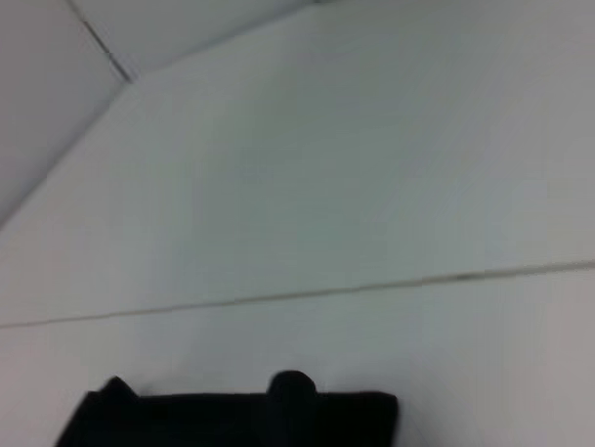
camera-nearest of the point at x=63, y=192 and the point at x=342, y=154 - The point at x=342, y=154
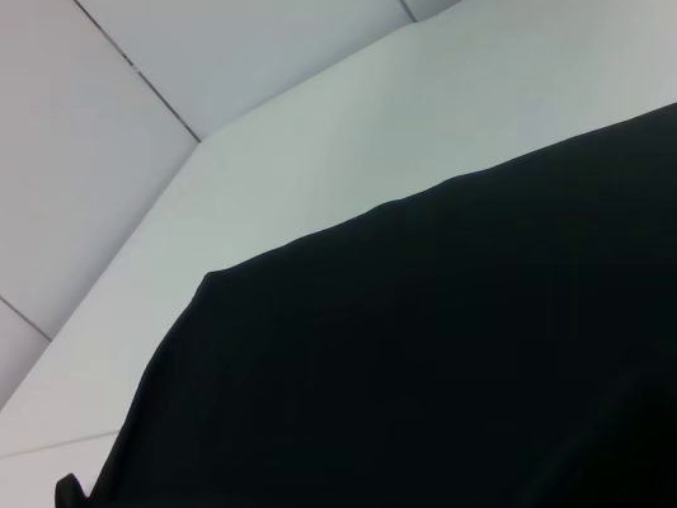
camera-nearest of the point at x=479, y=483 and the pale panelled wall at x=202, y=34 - The point at x=479, y=483
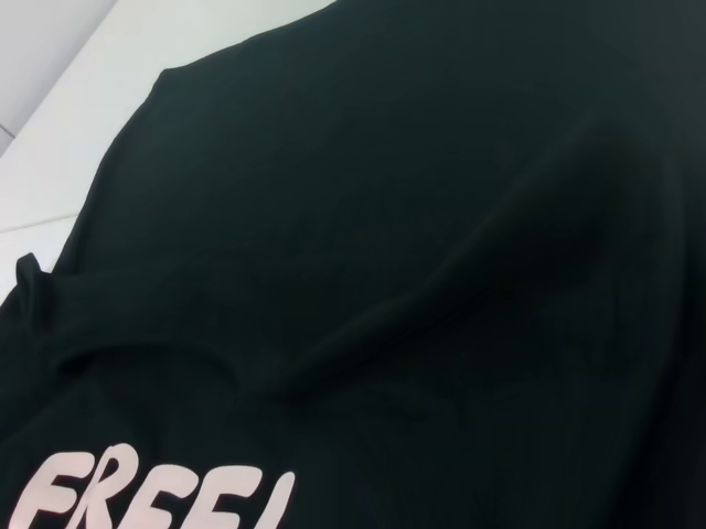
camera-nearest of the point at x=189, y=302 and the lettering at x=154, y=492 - The lettering at x=154, y=492
